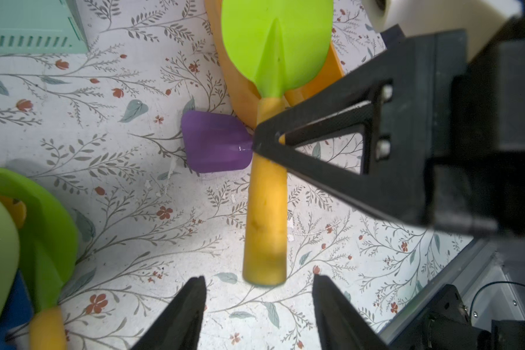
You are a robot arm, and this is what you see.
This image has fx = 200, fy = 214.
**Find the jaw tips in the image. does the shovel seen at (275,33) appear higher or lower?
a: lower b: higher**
b: higher

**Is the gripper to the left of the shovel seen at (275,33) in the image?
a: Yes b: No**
a: Yes

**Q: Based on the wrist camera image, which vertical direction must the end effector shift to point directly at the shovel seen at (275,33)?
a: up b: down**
a: up

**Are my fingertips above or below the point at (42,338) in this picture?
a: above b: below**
a: above

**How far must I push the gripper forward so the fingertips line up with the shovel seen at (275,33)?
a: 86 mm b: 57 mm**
a: 86 mm

